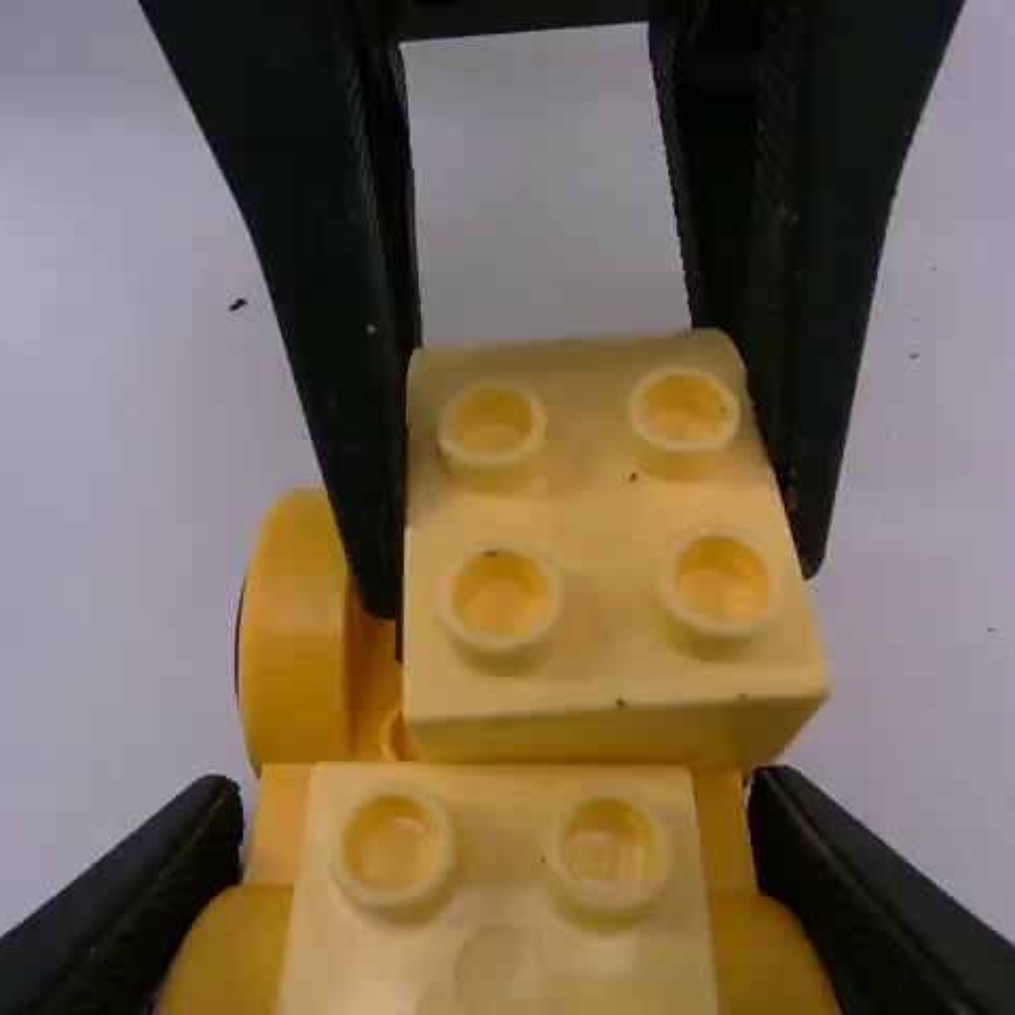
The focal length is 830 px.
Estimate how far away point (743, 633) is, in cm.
6.2
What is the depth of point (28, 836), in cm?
10.5
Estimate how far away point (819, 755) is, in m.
0.109
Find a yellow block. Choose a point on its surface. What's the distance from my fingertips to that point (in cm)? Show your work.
Where the fingertips would meet: pixel (505, 821), depth ≈ 9.5 cm
Yellow block: pixel (607, 607), depth ≈ 6.5 cm
Ahead = object depth − fingertip depth = 6.5 − 9.5 = -3.0 cm
Right of the fingertips ≈ 0.8 cm
Down from the fingertips ≈ -2.8 cm
Straight-line distance = √(ahead² + right² + down²) = √((-3.0)² + 0.8² + (-2.8)²) = 4.2 cm
